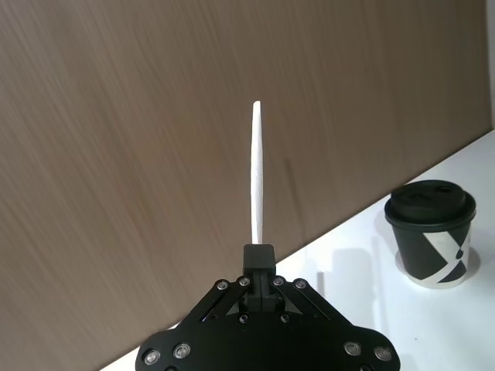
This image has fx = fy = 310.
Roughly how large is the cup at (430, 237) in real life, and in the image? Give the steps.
Actual size ~ 12.4 cm
Endpoints: (430, 180), (430, 287)
Size in pixels = 287 - 180 = 107 px
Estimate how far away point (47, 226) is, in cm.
34.4
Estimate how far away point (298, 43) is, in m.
0.44
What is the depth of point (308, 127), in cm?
47.9
